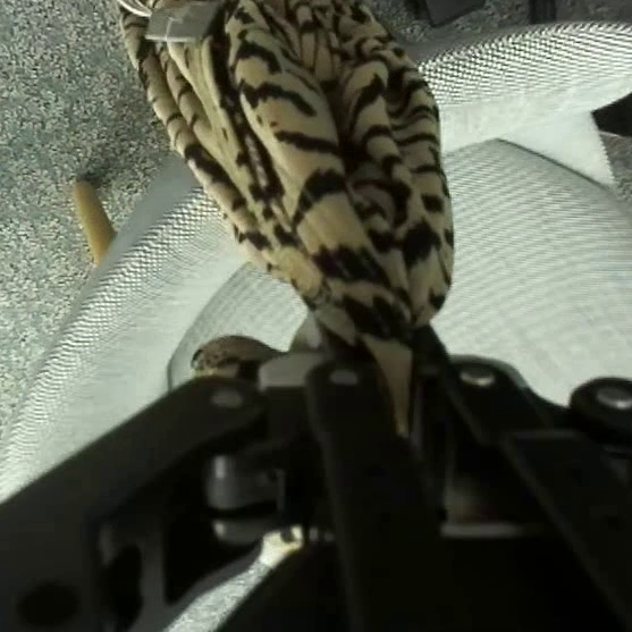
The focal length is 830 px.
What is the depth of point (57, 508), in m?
0.10
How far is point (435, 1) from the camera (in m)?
1.05
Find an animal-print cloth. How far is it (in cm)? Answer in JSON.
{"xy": [292, 102], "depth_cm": 16.5}
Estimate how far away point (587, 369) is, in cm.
70.7
